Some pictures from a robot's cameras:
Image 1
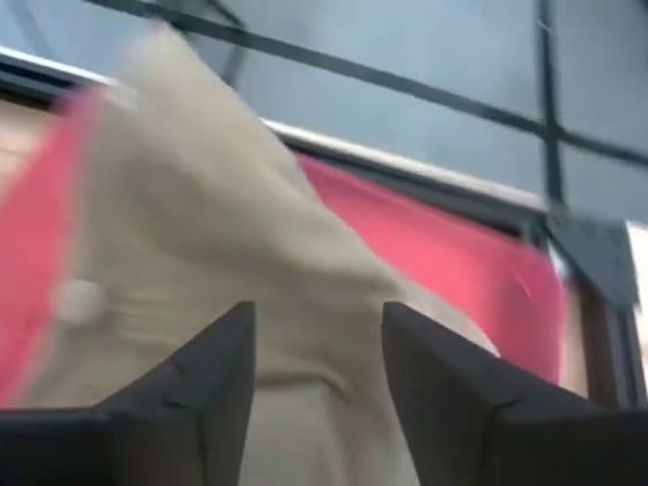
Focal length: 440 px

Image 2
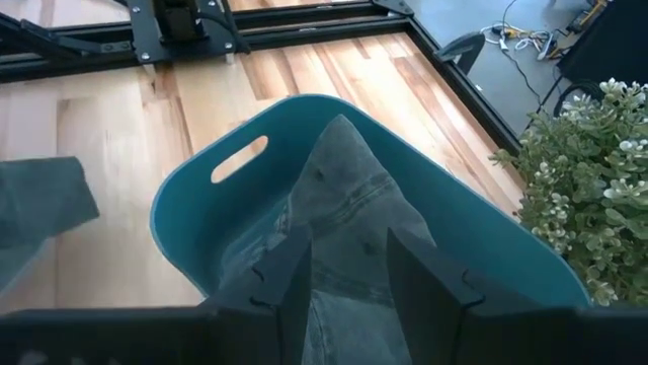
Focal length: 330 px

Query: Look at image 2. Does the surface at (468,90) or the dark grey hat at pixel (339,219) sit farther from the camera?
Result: The surface at (468,90)
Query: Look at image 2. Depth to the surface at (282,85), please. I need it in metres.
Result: 0.458 meters
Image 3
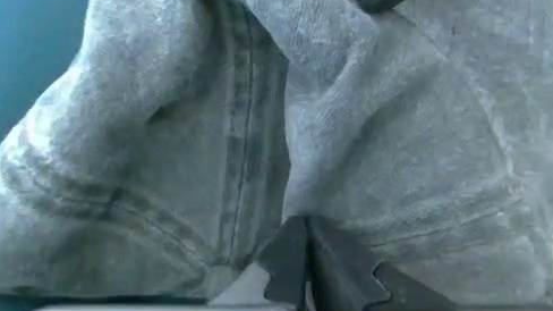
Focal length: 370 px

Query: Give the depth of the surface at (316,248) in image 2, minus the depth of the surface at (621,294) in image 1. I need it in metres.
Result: -0.041 meters
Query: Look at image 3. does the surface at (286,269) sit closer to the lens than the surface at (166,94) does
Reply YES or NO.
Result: YES
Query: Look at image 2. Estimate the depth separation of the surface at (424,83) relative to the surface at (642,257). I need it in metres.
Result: 0.301 meters
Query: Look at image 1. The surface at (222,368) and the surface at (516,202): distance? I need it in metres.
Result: 0.269 meters
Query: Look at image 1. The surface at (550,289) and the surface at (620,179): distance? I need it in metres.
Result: 1.665 meters
